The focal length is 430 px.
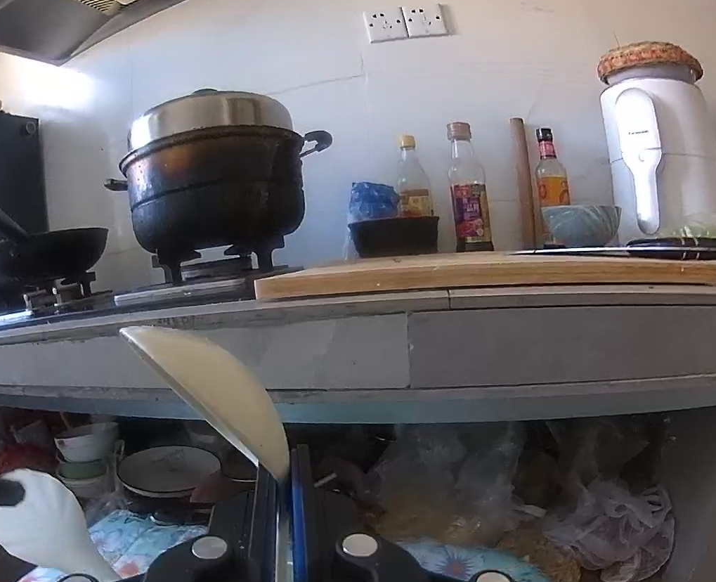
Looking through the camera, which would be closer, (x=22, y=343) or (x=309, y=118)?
(x=22, y=343)

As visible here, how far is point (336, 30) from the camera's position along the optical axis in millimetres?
857

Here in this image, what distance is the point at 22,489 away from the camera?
18.9 centimetres

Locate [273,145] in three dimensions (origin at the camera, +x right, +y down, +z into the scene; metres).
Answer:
(-0.111, -0.208, 0.578)

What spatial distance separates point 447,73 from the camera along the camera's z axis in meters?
0.82

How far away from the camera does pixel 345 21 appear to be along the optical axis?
0.85 m

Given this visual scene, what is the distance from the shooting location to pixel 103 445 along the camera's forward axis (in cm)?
73.5

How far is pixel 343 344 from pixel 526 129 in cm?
71.1

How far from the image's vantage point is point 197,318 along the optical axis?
347 millimetres

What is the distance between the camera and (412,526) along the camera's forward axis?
0.50 meters

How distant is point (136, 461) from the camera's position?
71.7 cm

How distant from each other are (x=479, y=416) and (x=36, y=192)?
4.309ft

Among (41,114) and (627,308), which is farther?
(41,114)

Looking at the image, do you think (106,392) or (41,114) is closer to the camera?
(106,392)

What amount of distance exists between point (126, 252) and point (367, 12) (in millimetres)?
850

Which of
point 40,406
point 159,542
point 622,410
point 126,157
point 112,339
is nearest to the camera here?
point 622,410

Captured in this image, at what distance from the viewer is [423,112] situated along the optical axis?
2.768ft

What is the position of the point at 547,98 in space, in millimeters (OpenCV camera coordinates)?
(410, -412, 790)

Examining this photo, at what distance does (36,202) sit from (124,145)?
1.150ft

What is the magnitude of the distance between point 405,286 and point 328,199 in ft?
1.96

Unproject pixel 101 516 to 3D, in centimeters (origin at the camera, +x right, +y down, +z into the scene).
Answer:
(-45.1, 39.7, 59.6)

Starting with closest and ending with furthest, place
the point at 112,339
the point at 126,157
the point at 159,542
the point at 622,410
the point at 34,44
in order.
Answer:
the point at 622,410 → the point at 112,339 → the point at 159,542 → the point at 126,157 → the point at 34,44

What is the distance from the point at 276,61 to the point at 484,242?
0.62m
